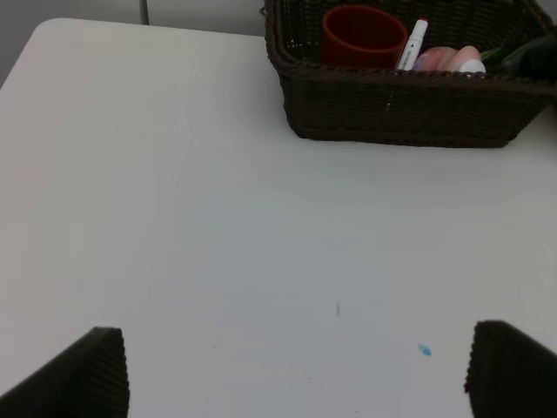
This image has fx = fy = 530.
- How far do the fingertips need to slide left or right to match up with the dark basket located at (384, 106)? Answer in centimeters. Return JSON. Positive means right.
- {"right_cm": 9.5}
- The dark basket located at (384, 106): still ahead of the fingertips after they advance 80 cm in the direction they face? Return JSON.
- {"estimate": false}
